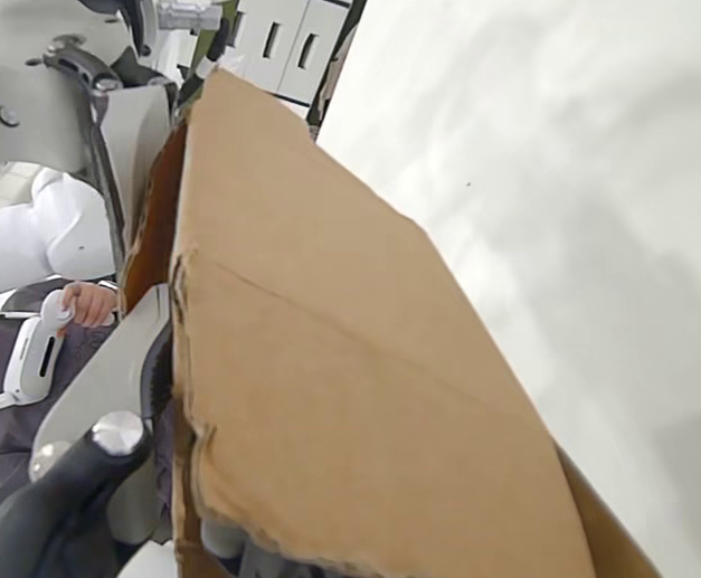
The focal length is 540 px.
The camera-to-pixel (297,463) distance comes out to 7 centimetres.
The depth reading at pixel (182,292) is 8 centimetres.
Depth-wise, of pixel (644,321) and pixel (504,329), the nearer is pixel (644,321).
